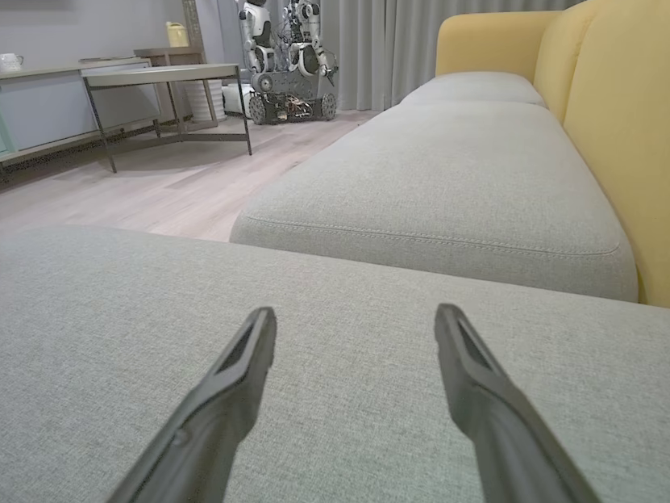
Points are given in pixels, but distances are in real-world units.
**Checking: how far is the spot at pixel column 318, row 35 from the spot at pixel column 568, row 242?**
About 3.225m

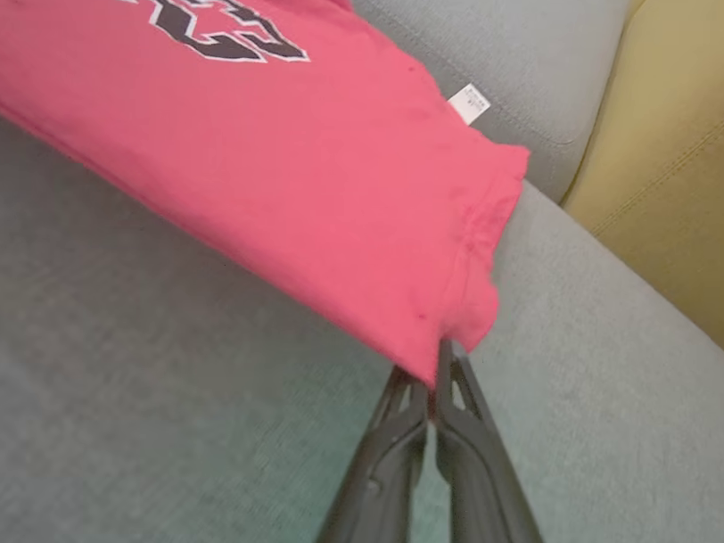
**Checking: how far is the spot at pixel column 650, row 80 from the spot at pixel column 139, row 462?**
About 0.657m

